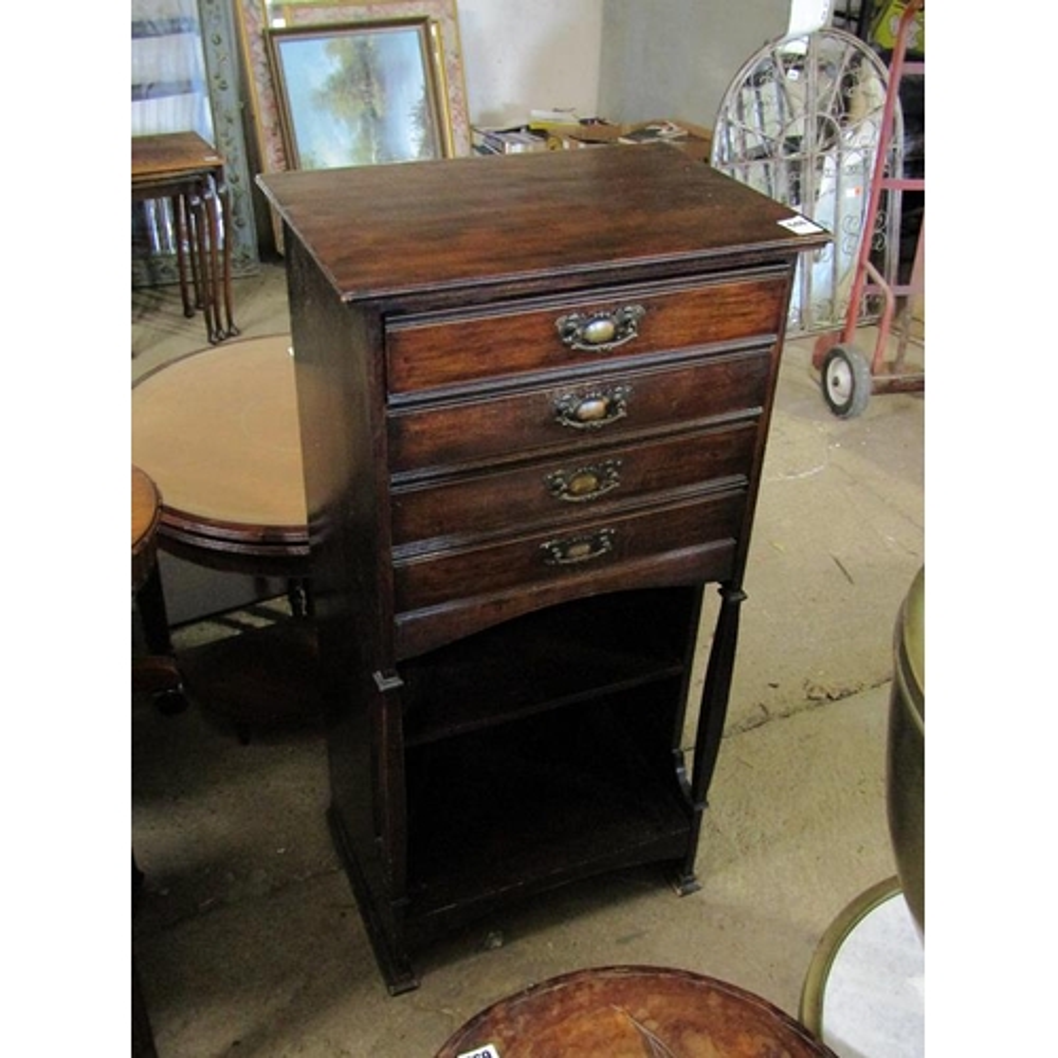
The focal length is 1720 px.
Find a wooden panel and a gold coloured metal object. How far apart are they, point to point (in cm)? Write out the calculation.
Wooden panel: pixel (530, 223), depth ≈ 190.7 cm
Gold coloured metal object: pixel (599, 329), depth ≈ 185.8 cm
Gap across the image ≈ 14.4 cm
Depth gap = 190.7 - 185.8 = 4.9 cm
Total distance = √(gap across the image² + depth gap²) = √(14.4² + 4.9²) = 15.2 cm
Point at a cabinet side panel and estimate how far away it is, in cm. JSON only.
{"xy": [341, 521], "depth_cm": 205.0}
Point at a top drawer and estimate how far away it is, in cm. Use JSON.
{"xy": [580, 331], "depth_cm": 185.2}
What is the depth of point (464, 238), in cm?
186.4
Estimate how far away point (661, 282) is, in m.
1.86
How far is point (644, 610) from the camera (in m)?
2.31
